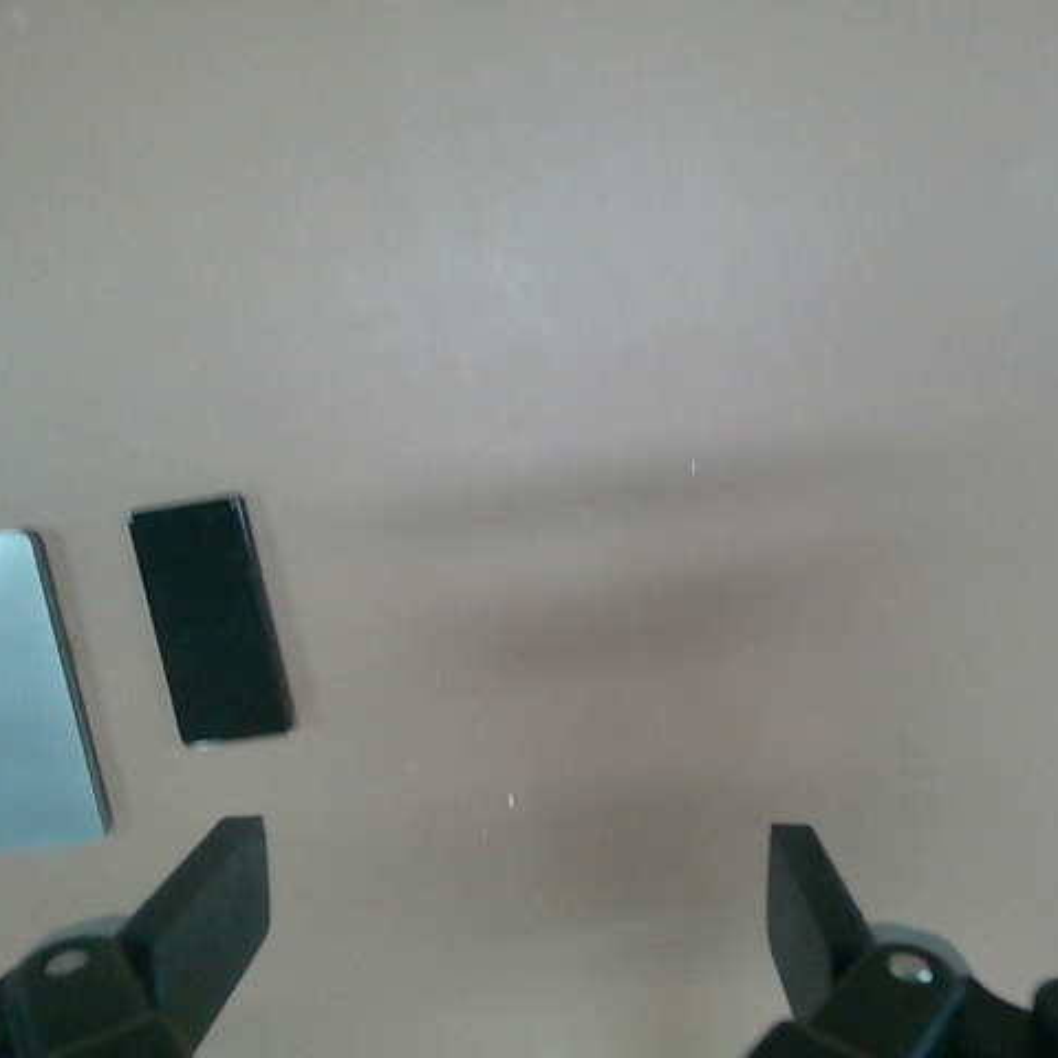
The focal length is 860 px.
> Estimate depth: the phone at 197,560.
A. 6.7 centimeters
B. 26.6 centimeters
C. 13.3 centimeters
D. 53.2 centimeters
D.
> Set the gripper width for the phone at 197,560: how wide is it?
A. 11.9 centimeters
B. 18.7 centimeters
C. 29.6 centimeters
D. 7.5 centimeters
D.
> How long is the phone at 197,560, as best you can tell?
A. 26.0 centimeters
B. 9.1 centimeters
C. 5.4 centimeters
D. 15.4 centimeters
D.
